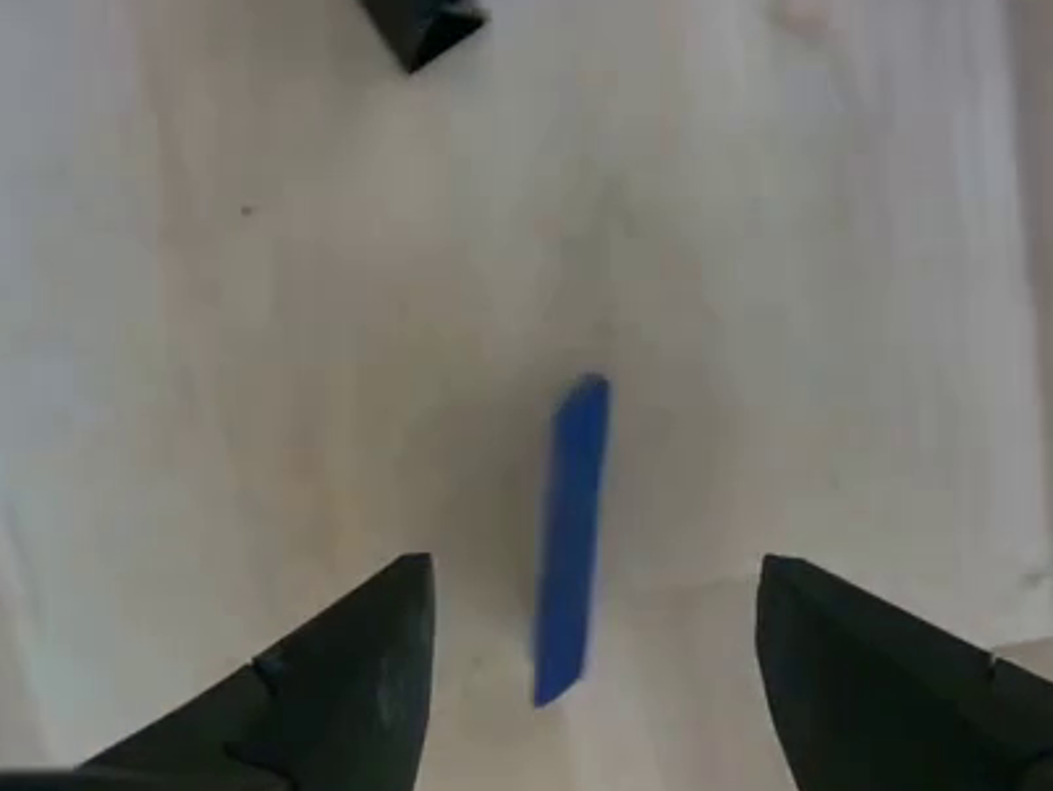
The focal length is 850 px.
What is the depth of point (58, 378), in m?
0.139
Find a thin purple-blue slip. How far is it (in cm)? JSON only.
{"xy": [582, 409], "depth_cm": 13.8}
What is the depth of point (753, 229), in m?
0.135
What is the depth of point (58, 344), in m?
0.138
